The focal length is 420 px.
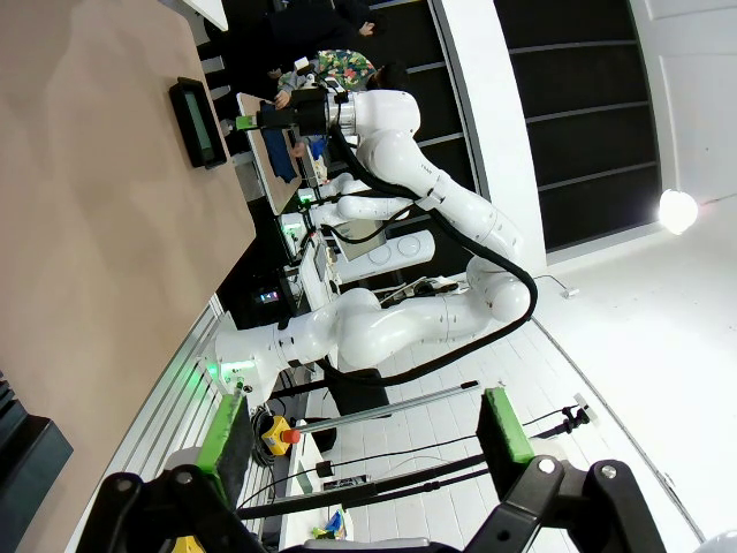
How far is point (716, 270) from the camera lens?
12.410 ft

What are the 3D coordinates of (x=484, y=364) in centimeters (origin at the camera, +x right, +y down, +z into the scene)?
(112.2, 78.5, 385.2)

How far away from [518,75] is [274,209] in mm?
3989

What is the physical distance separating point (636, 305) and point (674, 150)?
100.37 inches

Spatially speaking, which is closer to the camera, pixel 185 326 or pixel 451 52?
pixel 185 326

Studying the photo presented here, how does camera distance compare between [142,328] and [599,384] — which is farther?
[599,384]

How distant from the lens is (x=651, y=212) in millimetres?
5125

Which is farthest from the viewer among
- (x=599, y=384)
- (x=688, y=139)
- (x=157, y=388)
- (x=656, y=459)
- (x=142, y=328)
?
(x=688, y=139)

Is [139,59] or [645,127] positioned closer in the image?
[139,59]

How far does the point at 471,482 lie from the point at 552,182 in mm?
3826

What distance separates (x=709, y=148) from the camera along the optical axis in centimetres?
371.8

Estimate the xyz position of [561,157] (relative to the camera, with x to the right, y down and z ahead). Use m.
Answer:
(2.468, -1.599, 4.753)

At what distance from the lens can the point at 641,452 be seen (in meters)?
2.277

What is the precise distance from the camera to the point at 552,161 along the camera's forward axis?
477.1 cm

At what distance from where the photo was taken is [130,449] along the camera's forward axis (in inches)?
20.64

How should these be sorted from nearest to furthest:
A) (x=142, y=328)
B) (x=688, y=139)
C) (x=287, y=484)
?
(x=142, y=328)
(x=287, y=484)
(x=688, y=139)

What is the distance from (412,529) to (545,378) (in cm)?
175.9

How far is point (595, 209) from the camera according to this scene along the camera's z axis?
504.5 cm

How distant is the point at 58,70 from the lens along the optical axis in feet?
1.089

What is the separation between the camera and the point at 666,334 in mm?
3255

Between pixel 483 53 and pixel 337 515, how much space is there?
465.0cm

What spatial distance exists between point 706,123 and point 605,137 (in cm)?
147.5

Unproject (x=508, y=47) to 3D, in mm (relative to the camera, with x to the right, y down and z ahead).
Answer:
(1677, -2796, 4219)
